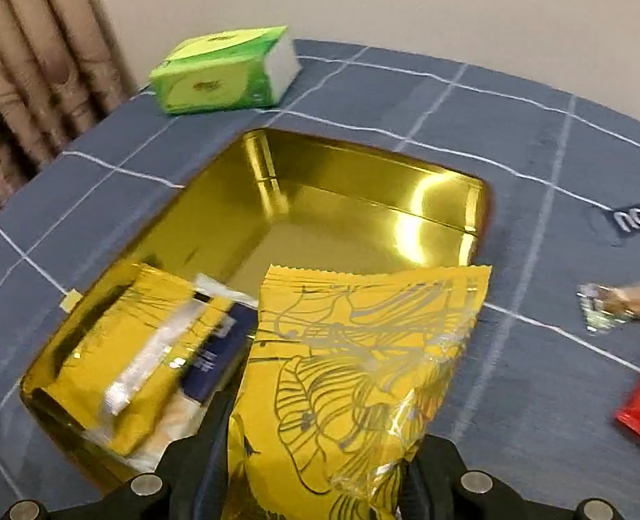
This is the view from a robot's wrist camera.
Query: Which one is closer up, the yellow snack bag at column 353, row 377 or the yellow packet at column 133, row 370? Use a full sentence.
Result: In this photo, of the yellow snack bag at column 353, row 377 and the yellow packet at column 133, row 370, the one closer to the camera is the yellow snack bag.
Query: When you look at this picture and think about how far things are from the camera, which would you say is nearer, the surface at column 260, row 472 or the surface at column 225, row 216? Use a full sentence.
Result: Comparing how far the surface at column 260, row 472 and the surface at column 225, row 216 are from the camera, the nearer is the surface at column 260, row 472.
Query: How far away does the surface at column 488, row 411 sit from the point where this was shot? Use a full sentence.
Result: In this image, the depth of the surface at column 488, row 411 is roughly 19.1 centimeters.
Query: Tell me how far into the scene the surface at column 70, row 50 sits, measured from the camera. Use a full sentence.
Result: The surface at column 70, row 50 sits 71.1 centimeters from the camera.
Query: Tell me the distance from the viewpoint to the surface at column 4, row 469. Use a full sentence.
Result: The surface at column 4, row 469 has a depth from the camera of 19.2 centimeters.
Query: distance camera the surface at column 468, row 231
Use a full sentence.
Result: The distance from the camera to the surface at column 468, row 231 comes out to 26.2 centimeters.
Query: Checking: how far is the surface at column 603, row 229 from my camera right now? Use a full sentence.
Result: The depth of the surface at column 603, row 229 is 25.5 centimeters.
